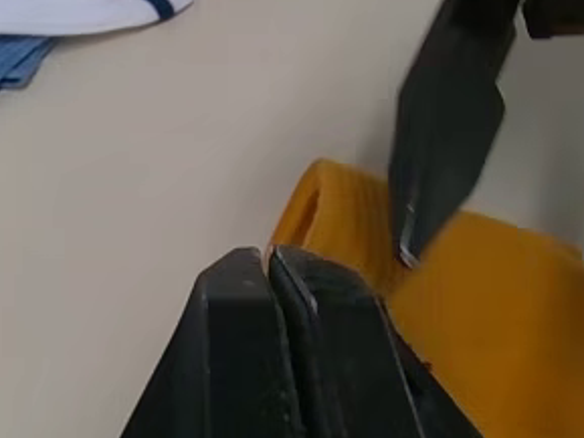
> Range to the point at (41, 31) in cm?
around 28.7 cm
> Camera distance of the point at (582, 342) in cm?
around 20.8 cm
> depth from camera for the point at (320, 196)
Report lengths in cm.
around 20.5 cm
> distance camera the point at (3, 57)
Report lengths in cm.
around 27.9 cm
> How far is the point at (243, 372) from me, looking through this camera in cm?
around 6.8 cm
